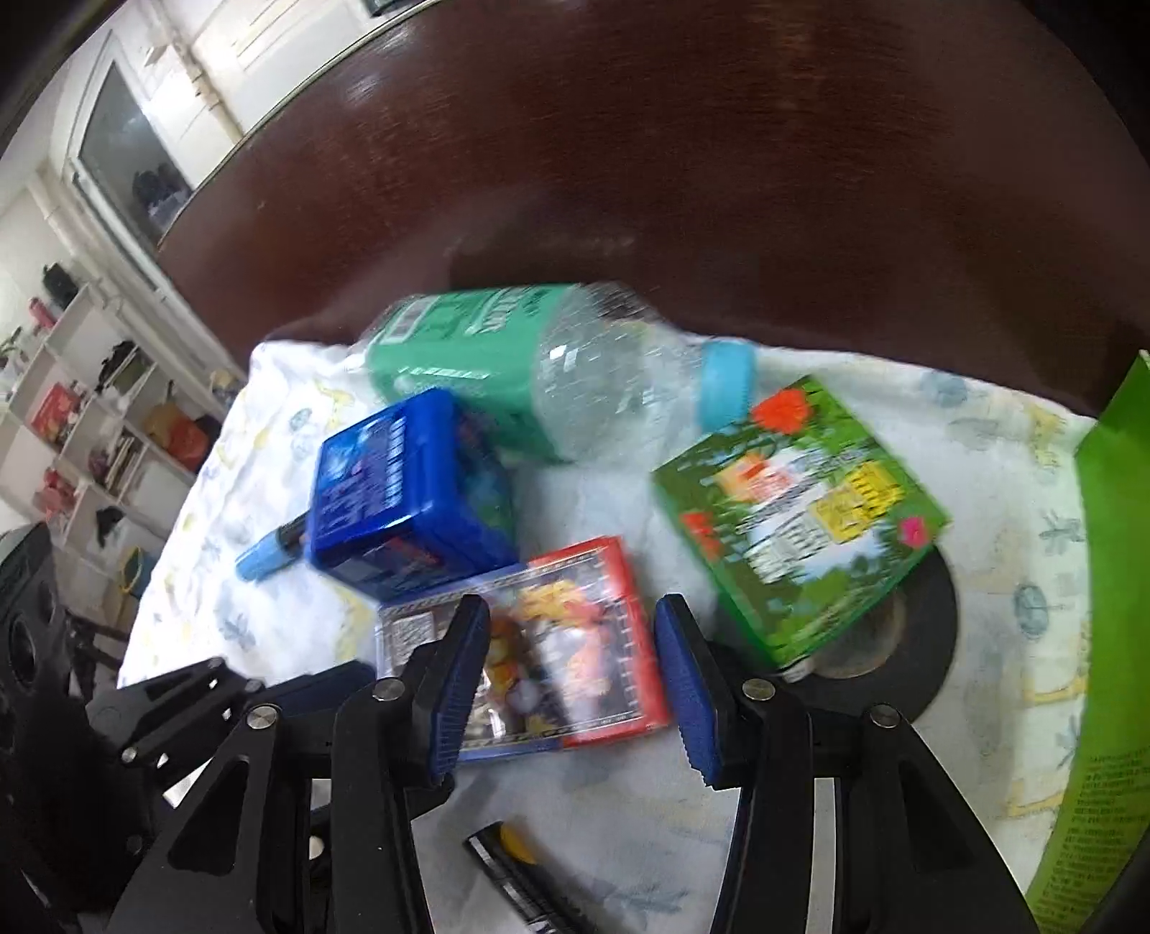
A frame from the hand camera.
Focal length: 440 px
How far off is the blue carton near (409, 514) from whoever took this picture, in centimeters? Approximately 10.8 cm.
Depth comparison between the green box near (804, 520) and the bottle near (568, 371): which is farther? The bottle.
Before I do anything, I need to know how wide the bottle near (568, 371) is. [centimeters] Approximately 5.9 cm.
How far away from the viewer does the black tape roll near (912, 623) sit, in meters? Approximately 0.087 m.
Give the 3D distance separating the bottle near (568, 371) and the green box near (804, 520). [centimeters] Approximately 7.5 cm.
